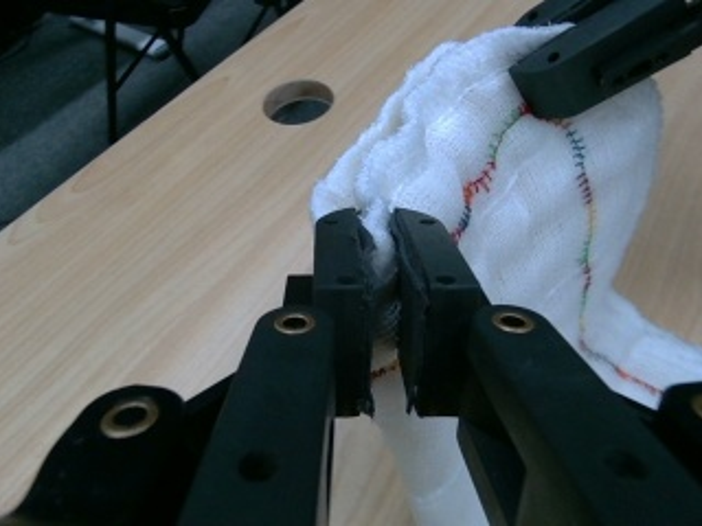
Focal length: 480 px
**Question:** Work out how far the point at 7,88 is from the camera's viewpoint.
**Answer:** 1579 mm.

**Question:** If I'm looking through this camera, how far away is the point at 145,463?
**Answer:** 53 mm.

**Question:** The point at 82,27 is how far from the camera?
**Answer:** 1770 mm.

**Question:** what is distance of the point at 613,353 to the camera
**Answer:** 208 mm.

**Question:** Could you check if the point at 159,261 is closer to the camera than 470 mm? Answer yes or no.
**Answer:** Yes.

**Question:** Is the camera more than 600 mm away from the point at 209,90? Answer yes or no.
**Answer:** No.

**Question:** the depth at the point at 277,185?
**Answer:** 287 mm.

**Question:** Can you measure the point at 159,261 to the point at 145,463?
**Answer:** 225 mm.

